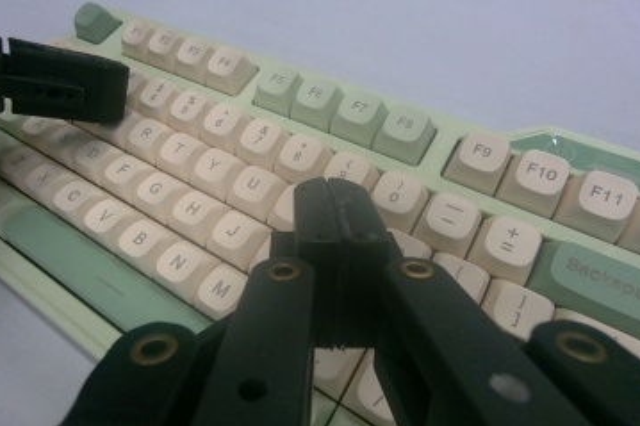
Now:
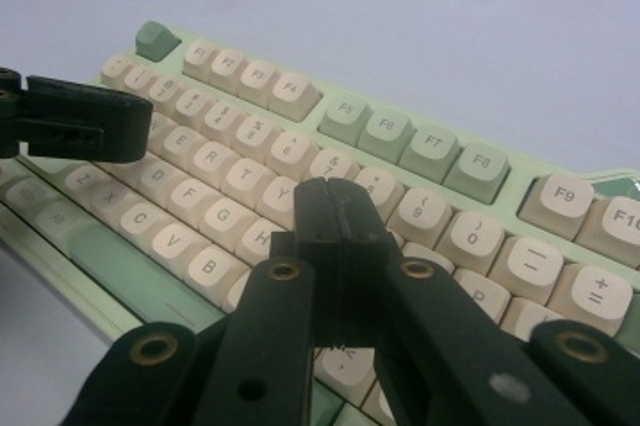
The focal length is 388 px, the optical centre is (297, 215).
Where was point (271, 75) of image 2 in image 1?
[206, 51]
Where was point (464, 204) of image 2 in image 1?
[391, 166]
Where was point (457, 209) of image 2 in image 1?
[382, 171]
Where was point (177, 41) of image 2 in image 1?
[117, 23]
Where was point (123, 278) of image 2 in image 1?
[56, 256]
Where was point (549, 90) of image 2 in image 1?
[489, 58]
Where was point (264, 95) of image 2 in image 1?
[200, 71]
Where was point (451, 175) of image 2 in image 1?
[378, 139]
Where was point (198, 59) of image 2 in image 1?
[136, 39]
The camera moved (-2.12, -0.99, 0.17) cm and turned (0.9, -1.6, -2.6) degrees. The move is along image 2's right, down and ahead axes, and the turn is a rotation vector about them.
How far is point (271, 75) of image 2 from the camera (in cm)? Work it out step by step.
Same point in image 1: (206, 51)
Lens distortion: small
Without the rotation = (206, 51) rotated by (-0.9, 1.6, 2.6) degrees = (225, 55)
Shift in x = 225 − 271 = -46 px
Pixels from centre = 225 − 297 = -72 px
Depth = (focal length × move right − pixels from centre × move ahead) ÷ shift = (388 × (-2.12) − (-72) × 0.17) ÷ (-46) = (-822.56 − (-12.24)) ÷ (-46) = -810.32 ÷ (-46) = 17.6 cm
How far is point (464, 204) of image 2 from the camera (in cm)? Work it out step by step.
Same point in image 1: (391, 166)
Lens distortion: small
Without the rotation = (391, 166) rotated by (-0.9, 1.6, 2.6) degrees = (404, 176)
Shift in x = 404 − 464 = -60 px
Pixels from centre = 404 − 297 = 107 px
Depth = (focal length × move right − pixels from centre × move ahead) ÷ shift = (388 × (-2.12) − 107 × 0.17) ÷ (-60) = (-822.56 − 18.19) ÷ (-60) = -840.75 ÷ (-60) = 14.0 cm
